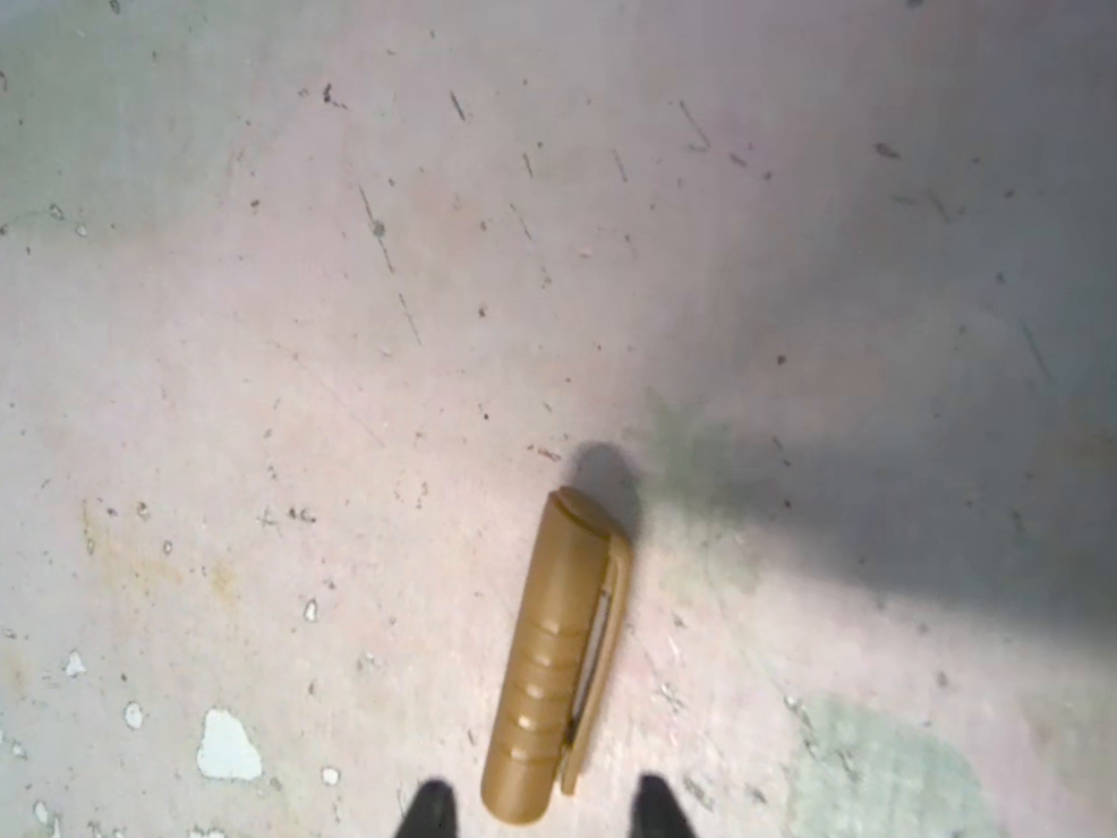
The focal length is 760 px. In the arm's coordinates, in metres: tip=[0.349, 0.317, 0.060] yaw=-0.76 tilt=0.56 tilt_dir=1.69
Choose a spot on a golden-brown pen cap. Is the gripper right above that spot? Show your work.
Golden-brown pen cap: at (578, 559)
Spot straight below the gripper: (641, 652)
Offset right in the picture ≈ -0.009 m
Offset up in the picture ≈ 0.018 m
Picture right, in the arm's axes = (cos(yaw), sin(yaw)) = (cos(-0.76), sin(-0.76)) = (0.725, -0.689)
Picture up, in the arm's axes = (-sin(yaw), cos(yaw)) = (0.689, 0.725)
Move = offset right · picture right + offset up · picture up = -0.009 · (0.725, -0.689) + 0.018 · (0.689, 0.725) = (0.006, 0.019) m
Target = tip + move = (0.349, 0.317) + (0.006, 0.019) = (0.355, 0.336) m
Distance to move = √(0.006² + 0.019²) = 0.01992 m
Lined up (within 0.02 m)? 0.01992 < 0.02, so yes
